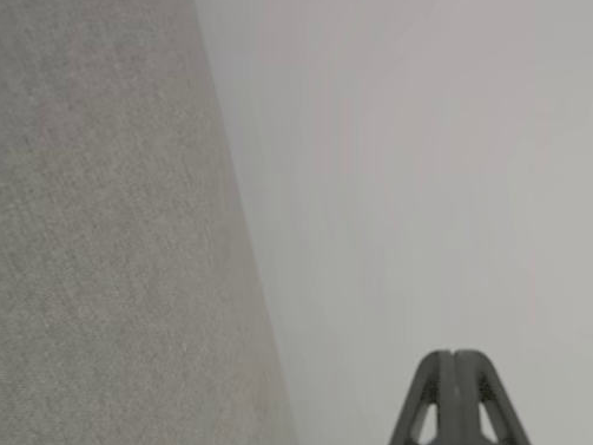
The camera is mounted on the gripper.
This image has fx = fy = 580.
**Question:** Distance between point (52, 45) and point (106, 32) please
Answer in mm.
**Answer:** 40

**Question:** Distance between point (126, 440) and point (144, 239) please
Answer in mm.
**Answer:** 89

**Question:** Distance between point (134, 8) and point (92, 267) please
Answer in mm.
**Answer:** 129

